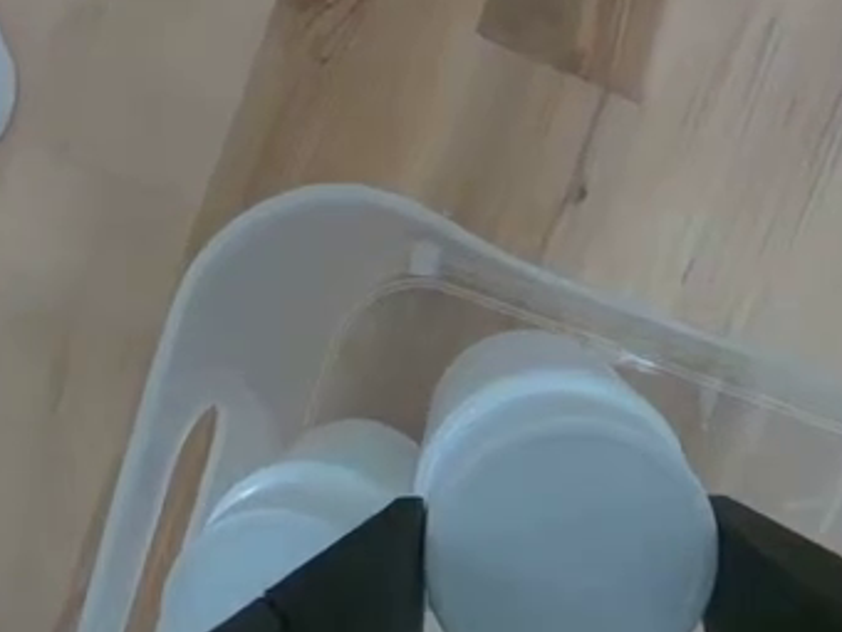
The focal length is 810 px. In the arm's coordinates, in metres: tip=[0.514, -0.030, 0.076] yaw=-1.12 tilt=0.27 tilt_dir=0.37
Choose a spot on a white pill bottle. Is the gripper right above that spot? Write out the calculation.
White pill bottle: at (563, 536)
Where the gripper would land: (560, 530)
Gap right in the picture ~ -0.001 m
Gap up in the picture ~ 0.003 m
Picture right, in the arm's axes = (cos(yaw), sin(yaw)) = (cos(-1.12), sin(-1.12)) = (0.436, -0.900)
Picture up, in the arm's axes = (-sin(yaw), cos(yaw)) = (0.900, 0.436)
Move = gap right * picture right + gap up * picture up = -0.001 * (0.436, -0.900) + 0.003 * (0.900, 0.436) = (0.002, 0.002) m
Goal = tip + move = (0.514, -0.030) + (0.002, 0.002) = (0.516, -0.028) m
Length of the move = sqrt(0.002**2 + 0.002**2) = 0.003 m
Lined up (within 0.02 m)? 0.003 < 0.02, so yes
